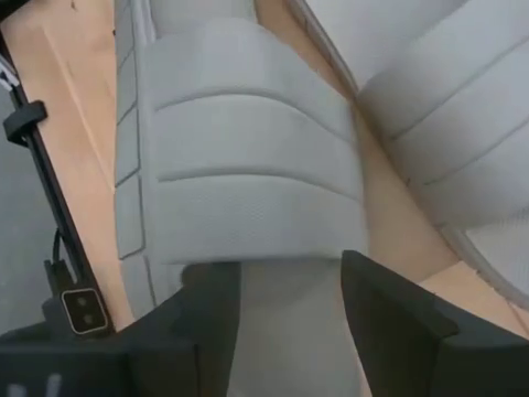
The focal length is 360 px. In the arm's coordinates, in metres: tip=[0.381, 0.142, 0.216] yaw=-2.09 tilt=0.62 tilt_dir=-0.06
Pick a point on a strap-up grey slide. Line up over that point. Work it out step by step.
Strap-up grey slide: at (481, 76)
Where the gripper would land: (297, 261)
Offset right in the image: about 0.062 m
Offset up in the image: about 0.063 m
Image right, in the arm's axes = (cos(yaw), sin(yaw)) = (cos(-2.09), sin(-2.09)) = (-0.496, -0.868)
Image up, in the arm's axes = (-sin(yaw), cos(yaw)) = (0.868, -0.496)
Move = offset right * image right + offset up * image up = 0.062 * (-0.496, -0.868) + 0.063 * (0.868, -0.496) = (0.024, -0.085) m
Target = tip + move = (0.381, 0.142) + (0.024, -0.085) = (0.405, 0.057) m
Length of the move = sqrt(0.024^2 + (-0.085)^2) = 0.088 m
Already lined up (within 0.02 m)? 0.088 >= 0.02, so no
